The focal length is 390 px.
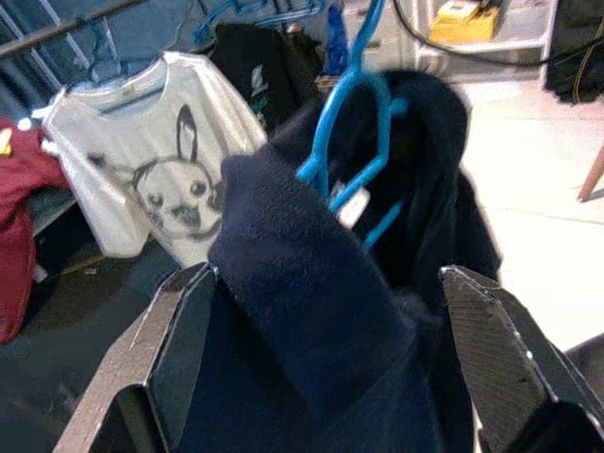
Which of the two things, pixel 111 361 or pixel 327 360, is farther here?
pixel 327 360

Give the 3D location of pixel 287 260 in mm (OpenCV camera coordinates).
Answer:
(-5, 9, 104)

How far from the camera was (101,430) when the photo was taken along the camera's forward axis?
6.1 cm

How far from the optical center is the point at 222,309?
102mm

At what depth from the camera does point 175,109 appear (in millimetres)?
733

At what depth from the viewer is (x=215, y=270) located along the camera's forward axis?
9.6 cm

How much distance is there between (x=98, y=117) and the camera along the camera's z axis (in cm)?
71.6

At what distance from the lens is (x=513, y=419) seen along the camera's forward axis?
0.07 meters

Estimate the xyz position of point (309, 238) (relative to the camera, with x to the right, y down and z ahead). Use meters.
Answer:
(0.001, 0.003, 0.105)

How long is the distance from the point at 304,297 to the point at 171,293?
3.4cm

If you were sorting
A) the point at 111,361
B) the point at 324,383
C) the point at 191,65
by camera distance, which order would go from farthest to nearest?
1. the point at 191,65
2. the point at 324,383
3. the point at 111,361

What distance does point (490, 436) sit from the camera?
0.261 ft

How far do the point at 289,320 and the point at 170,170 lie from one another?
0.74 metres

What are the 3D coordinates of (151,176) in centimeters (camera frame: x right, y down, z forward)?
(-31.1, -10.2, 77.8)

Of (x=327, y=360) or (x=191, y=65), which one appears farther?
(x=191, y=65)

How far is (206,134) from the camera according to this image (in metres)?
0.76

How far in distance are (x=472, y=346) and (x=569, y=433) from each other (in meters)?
0.03

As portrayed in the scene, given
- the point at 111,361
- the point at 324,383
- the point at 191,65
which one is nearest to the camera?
the point at 111,361

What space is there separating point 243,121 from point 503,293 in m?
0.73

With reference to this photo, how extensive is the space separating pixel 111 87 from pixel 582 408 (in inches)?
32.02

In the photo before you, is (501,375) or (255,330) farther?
(255,330)

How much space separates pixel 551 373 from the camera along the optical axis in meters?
0.07

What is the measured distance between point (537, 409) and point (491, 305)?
0.02 meters
